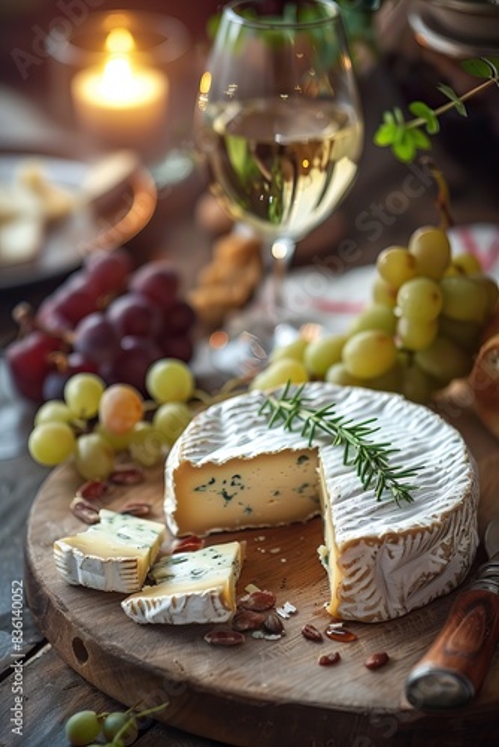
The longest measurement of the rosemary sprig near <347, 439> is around 6.4 cm.
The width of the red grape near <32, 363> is 2.0 cm.
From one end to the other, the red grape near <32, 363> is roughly 2.8 cm.
